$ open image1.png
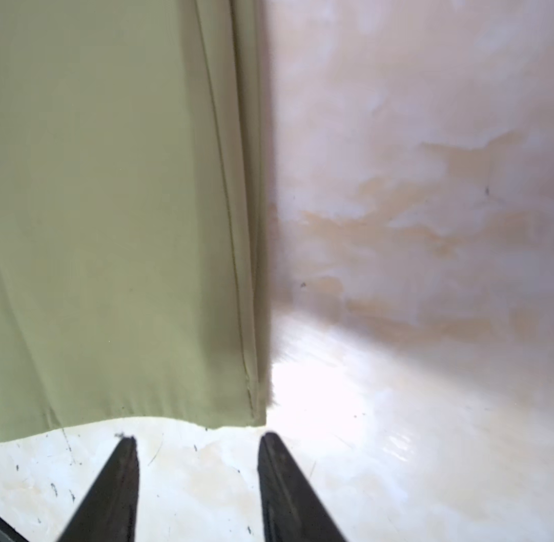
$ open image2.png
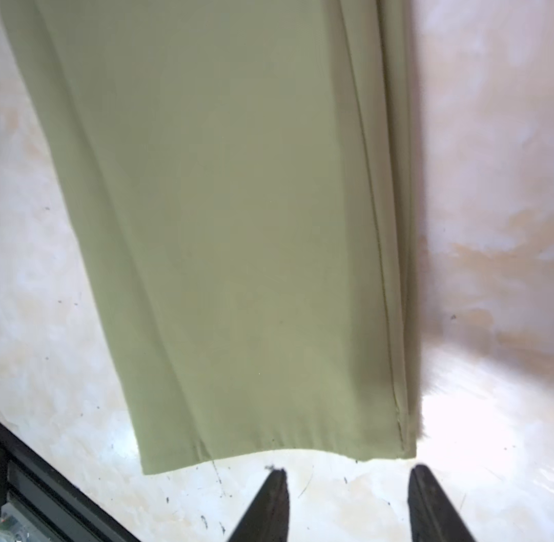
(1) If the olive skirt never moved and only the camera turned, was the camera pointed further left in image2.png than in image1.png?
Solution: Yes.
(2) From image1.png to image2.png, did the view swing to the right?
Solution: No.
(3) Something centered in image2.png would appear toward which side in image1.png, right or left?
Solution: Left.
